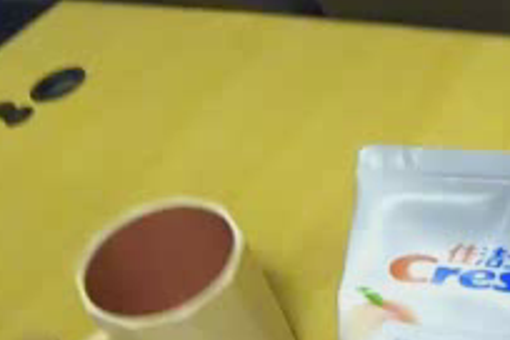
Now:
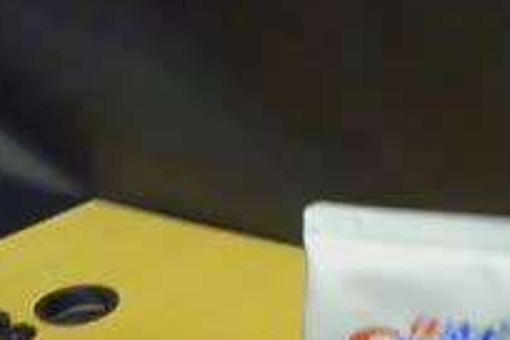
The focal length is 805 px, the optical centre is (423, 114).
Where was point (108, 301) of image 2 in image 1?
[80, 76]
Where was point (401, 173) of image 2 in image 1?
out of view
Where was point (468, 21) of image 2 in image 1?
out of view
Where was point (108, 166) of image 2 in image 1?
out of view
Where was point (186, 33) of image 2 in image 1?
out of view
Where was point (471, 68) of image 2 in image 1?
out of view
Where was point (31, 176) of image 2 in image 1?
out of view
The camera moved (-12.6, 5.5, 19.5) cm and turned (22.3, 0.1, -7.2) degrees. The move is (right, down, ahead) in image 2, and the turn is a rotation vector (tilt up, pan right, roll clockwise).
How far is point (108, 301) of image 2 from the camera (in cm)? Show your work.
Same point in image 1: (80, 76)
Lens distortion: too large to triangulate
Depth: about 45.5 cm
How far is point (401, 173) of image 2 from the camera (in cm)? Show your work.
Same point in image 1: out of view, so can't triangulate
Depth: about 44.1 cm
